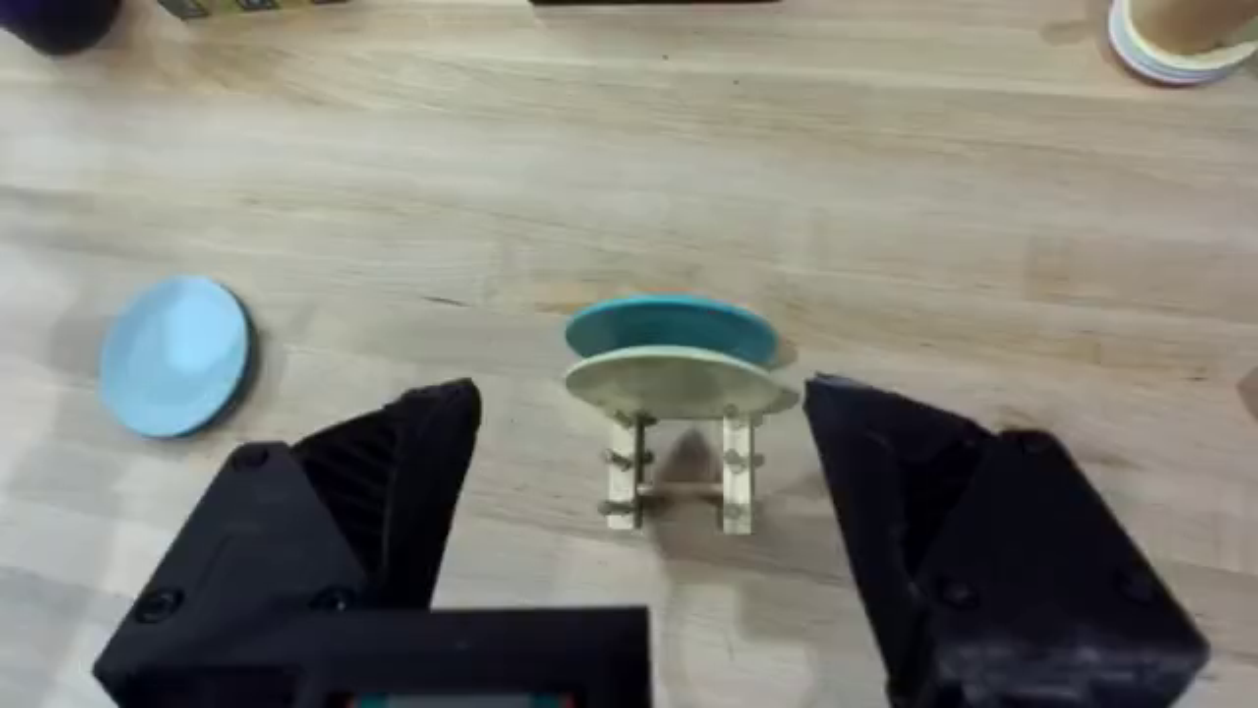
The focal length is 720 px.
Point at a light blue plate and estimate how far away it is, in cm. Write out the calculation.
Location: (177, 341)
Edge pixels: (117, 416), (234, 299)
Size in pixels = sqrt((234 - 117)^2 + (416 - 299)^2) = 165 px
Real size ≈ 11.6 cm
Depth = focal length * real size / size in pixels = 720 * 11.6 / 165 = 50.6 cm
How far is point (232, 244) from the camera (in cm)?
52.6
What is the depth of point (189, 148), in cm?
55.2
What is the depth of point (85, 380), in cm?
52.2
